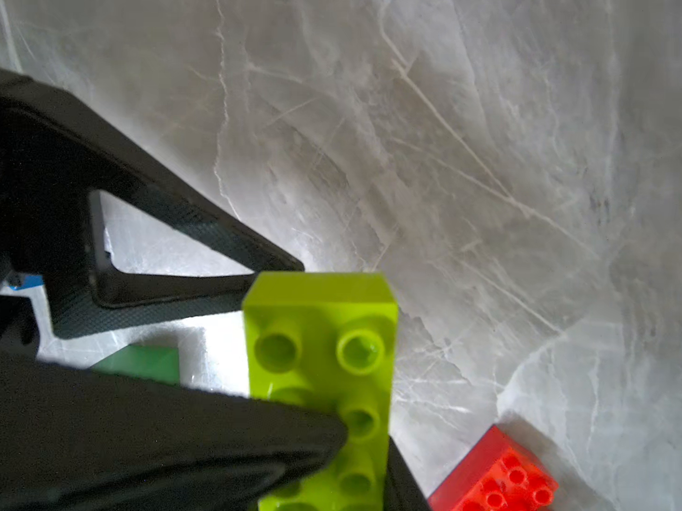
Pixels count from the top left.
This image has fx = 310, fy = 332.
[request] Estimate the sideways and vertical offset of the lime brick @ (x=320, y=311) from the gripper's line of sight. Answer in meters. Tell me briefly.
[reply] Jog 0.000 m to the left and 0.052 m up.
